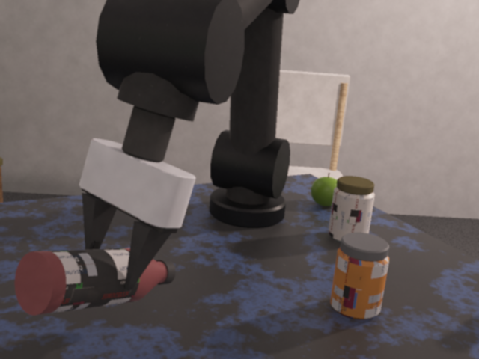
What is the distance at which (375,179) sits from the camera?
10.577 ft

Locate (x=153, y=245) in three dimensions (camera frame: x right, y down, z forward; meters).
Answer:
(-0.089, 0.069, 0.601)

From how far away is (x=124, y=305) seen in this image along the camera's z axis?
749mm

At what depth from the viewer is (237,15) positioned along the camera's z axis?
0.597m

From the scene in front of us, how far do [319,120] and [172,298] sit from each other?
5.448ft

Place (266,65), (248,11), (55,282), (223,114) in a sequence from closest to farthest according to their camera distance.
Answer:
(55,282) < (248,11) < (266,65) < (223,114)

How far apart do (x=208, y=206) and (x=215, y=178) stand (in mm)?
95

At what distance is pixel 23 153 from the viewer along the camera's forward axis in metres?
3.088

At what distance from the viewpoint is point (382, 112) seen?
310.6 cm

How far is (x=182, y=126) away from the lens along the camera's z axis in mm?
3080

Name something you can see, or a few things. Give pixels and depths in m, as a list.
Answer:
- bottle (82,280): 0.571 m

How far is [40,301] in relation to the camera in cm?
55.2

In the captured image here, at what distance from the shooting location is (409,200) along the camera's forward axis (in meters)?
3.272

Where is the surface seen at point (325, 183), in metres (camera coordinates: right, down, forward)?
(0.170, 0.008, 1.140)

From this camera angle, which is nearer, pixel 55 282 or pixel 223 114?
pixel 55 282

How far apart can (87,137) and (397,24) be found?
1.711 metres

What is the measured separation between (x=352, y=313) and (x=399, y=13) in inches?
98.86

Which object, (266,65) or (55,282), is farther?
(266,65)
